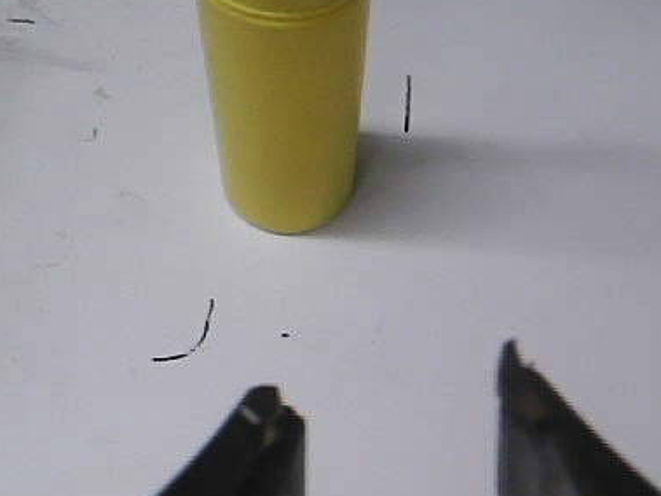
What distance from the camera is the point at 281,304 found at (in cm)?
38.8

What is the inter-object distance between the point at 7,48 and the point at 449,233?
0.248 metres

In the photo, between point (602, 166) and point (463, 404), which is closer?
point (463, 404)

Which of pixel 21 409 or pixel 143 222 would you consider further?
pixel 143 222

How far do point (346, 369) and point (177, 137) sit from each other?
14.7cm

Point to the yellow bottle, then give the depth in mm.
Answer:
(279,53), 293 mm

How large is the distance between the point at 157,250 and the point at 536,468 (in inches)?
12.88

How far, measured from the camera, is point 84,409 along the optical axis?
0.362 m

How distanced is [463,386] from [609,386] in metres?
0.064

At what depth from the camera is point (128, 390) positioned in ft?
1.203

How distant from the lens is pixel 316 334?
15.01 inches

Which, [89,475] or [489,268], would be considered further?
[489,268]

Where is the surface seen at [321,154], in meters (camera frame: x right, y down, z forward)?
(-0.004, -0.039, 0.354)

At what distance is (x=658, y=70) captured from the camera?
18.20 inches

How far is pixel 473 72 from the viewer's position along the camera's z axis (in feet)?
1.504

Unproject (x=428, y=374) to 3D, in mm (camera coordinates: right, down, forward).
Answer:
(42, 55, 373)

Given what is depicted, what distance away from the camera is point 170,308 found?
0.385 meters

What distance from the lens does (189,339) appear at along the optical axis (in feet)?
1.242
